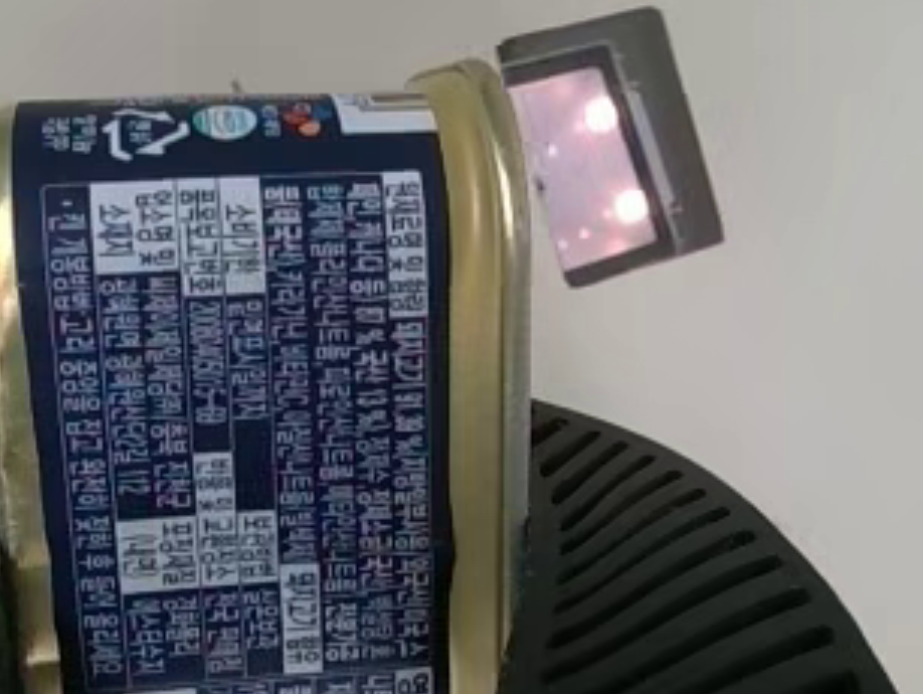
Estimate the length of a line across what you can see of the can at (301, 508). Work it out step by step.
Actual size ~ 4.5 cm
Opposite edges: (2, 537), (524, 488)
Apparent size = sqrt((524 - 2)**2 + (537 - 488)**2) = 524 px
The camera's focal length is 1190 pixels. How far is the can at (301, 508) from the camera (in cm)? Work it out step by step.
Depth = focal length * actual size / apparent size = 1190 * 4.5 / 524 = 10.2 cm
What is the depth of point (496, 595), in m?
0.106
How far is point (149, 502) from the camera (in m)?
0.100
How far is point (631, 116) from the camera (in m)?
0.296
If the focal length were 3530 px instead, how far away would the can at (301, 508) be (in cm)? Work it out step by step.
Depth = focal length * actual size / apparent size = 3530 * 4.5 / 524 = 30.3 cm
